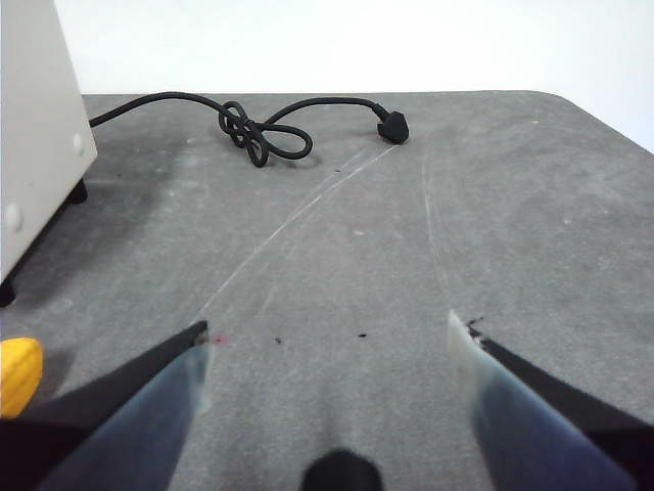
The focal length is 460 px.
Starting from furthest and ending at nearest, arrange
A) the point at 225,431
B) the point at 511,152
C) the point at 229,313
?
the point at 511,152 > the point at 229,313 > the point at 225,431

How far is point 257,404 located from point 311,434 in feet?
0.11

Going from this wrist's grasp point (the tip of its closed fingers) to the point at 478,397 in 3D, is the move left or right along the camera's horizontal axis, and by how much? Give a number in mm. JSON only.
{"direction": "right", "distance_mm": 35}

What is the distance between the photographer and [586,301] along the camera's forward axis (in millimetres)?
320

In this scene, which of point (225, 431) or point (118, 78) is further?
point (118, 78)

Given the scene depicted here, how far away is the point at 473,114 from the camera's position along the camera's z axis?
2.106 ft

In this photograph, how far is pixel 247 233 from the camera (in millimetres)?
382

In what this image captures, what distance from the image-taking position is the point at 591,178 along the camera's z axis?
1.570ft

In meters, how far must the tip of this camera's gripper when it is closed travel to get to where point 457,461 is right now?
0.13

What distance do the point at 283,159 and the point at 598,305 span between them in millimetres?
335

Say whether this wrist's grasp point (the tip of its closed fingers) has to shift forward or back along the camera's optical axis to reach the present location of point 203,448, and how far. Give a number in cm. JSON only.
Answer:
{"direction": "forward", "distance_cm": 9.2}

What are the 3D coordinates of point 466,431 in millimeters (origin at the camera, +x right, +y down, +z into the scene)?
(67, 95, 236)

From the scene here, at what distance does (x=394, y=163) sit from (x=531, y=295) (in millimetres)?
231

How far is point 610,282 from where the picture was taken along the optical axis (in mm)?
336

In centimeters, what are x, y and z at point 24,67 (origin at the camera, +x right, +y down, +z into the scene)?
(-20.8, -11.8, 30.7)

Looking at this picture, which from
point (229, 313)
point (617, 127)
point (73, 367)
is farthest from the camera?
point (617, 127)

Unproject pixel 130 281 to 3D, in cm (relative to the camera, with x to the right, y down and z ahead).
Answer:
(-14.5, 2.7, 32.7)

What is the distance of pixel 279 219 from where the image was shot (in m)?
0.40

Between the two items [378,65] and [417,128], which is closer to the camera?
[417,128]

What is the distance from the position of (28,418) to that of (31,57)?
0.33 m

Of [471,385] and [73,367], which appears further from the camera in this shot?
[73,367]

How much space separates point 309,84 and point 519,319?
0.53 m

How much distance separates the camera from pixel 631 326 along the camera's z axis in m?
0.30

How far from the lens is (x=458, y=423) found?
239mm

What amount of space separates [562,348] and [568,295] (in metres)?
0.06

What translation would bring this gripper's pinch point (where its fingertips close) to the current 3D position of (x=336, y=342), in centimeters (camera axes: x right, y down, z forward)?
(0.1, 3.5, 15.0)

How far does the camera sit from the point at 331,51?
68.3cm
